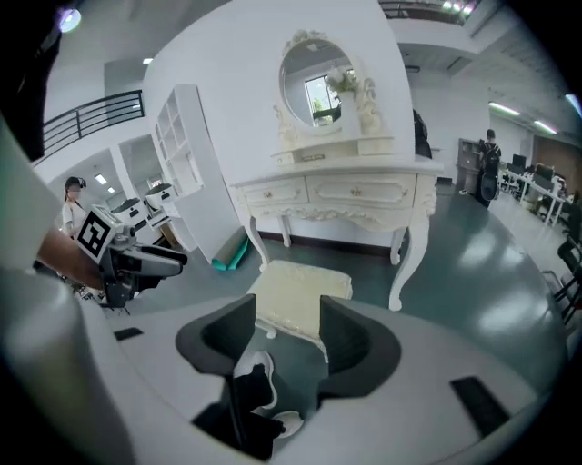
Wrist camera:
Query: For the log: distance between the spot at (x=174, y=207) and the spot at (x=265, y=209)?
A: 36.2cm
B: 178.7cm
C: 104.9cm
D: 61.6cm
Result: C
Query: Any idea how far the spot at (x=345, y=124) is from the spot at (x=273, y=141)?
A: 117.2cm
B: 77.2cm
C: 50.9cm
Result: C
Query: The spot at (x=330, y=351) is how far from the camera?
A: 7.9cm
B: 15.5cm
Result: A
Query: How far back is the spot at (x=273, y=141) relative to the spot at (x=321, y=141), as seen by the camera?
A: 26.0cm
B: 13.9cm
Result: B
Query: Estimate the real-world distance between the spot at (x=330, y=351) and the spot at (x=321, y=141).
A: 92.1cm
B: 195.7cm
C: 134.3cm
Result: A
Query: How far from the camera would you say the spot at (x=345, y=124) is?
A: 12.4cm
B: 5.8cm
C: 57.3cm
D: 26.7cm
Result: C
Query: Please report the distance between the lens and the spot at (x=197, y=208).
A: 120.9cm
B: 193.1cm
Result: A
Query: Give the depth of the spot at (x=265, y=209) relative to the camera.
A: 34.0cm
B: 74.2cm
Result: B
